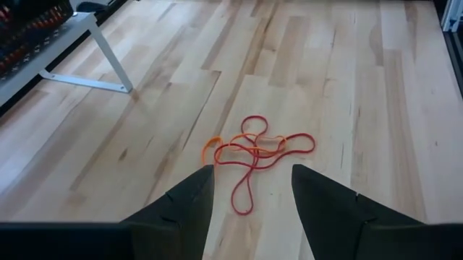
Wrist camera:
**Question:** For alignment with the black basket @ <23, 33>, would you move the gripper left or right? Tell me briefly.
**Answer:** The black basket @ <23, 33>? left.

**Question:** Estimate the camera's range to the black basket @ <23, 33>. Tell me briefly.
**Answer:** 0.256 m from the camera.

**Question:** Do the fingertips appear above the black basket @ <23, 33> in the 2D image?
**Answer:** No.

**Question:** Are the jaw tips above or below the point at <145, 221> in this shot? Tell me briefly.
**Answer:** In the shot, the jaw tips are above the point at <145, 221>.

